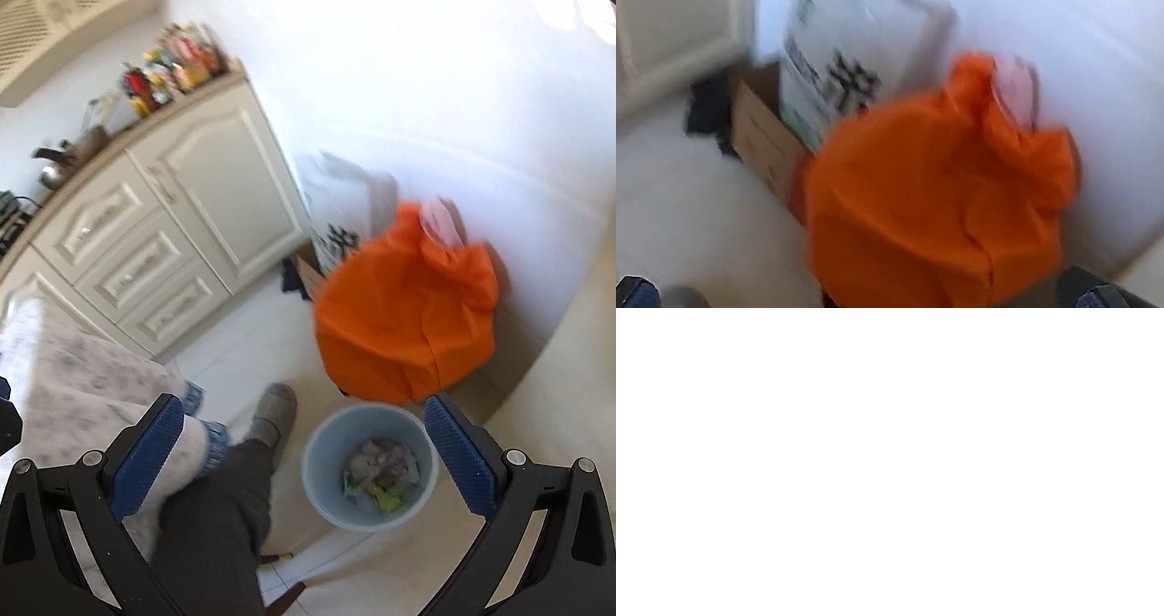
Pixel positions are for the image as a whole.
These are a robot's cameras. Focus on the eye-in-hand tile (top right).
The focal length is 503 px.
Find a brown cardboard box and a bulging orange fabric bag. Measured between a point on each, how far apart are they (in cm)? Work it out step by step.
Brown cardboard box: pixel (759, 130), depth ≈ 93.5 cm
Bulging orange fabric bag: pixel (936, 201), depth ≈ 64.0 cm
Difference in the image plane ≈ 30.8 cm
Depth difference = 93.5 - 64.0 = 29.5 cm
Straight-line distance = √(difference in the image plane² + depth difference²) = √(30.8² + 29.5²) = 42.6 cm
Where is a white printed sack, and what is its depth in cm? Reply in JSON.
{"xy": [847, 42], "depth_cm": 72.1}
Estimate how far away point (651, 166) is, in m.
1.021
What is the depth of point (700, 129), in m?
1.093
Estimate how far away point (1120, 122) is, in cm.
57.9
